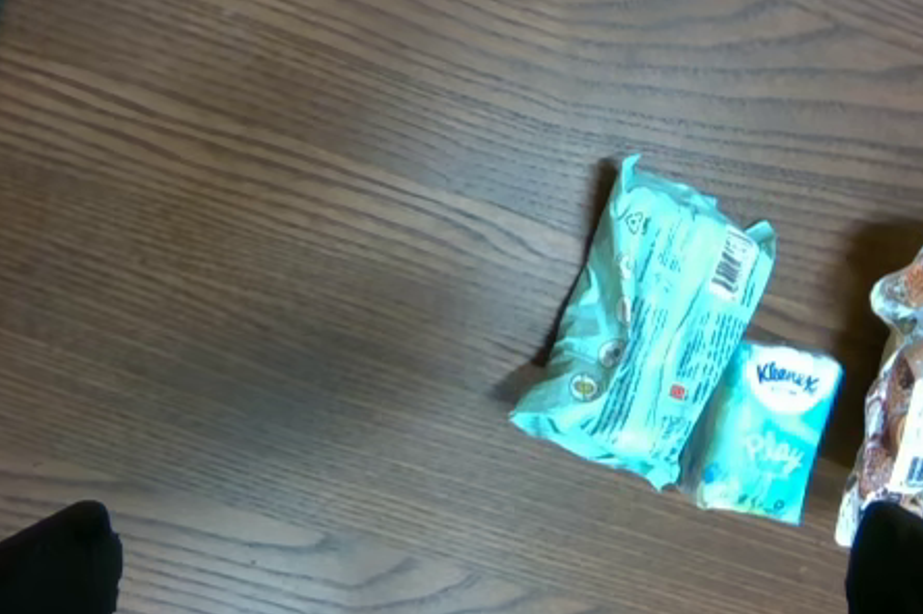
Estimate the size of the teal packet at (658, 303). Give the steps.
Actual size ≈ 12.0 cm
Endpoints: (591, 458), (706, 196)
Size in pixels = √((706 − 591)² + (458 − 196)²) = 286 px
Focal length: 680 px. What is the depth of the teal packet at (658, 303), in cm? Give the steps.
Depth = focal length × actual size / size in pixels = 680 × 12.0 / 286 = 28.5 cm
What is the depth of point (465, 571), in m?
0.313
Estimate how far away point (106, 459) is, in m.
0.292
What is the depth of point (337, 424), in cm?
29.8
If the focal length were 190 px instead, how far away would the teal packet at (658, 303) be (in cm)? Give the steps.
Depth = focal length × actual size / size in pixels = 190 × 12.0 / 286 = 8.0 cm
